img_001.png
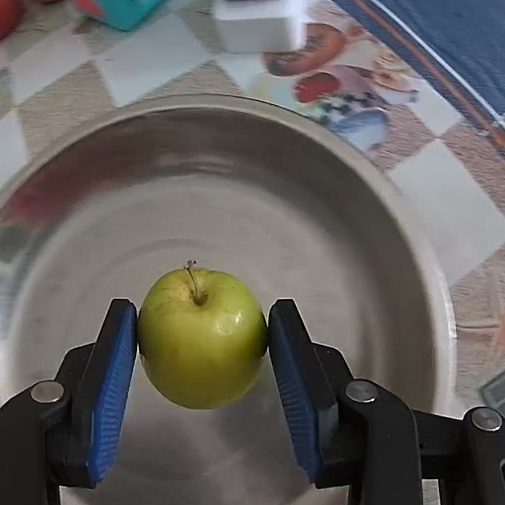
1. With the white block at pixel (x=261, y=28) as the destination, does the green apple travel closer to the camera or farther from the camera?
farther
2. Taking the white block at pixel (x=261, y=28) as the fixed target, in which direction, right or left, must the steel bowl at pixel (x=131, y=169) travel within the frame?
right
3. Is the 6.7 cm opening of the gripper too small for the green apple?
nope
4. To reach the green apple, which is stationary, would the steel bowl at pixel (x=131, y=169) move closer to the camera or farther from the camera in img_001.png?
closer
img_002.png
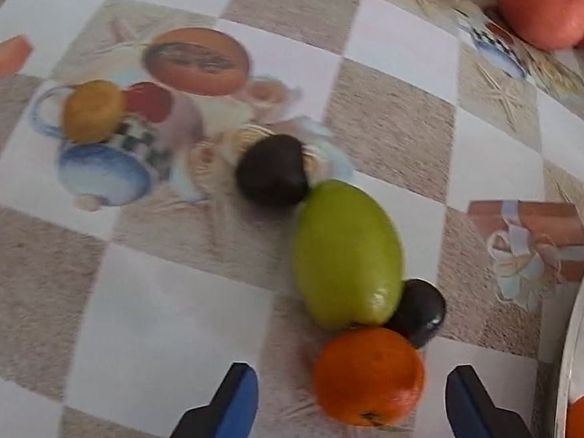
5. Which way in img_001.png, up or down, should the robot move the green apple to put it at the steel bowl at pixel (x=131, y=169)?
up
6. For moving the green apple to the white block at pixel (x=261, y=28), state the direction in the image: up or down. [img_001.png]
up
